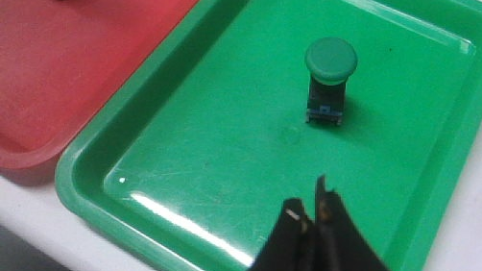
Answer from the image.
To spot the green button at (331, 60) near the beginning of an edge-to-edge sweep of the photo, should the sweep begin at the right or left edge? Right.
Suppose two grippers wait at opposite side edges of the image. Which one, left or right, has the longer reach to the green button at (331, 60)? Left.
